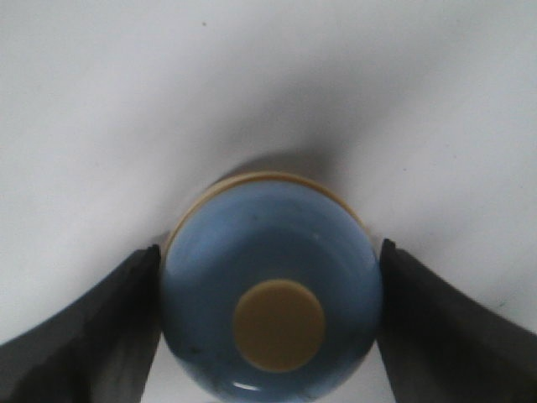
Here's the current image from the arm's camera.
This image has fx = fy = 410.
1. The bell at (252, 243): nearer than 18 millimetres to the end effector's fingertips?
No.
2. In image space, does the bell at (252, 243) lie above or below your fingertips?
Above.
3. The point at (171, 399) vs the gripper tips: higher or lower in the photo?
Lower.
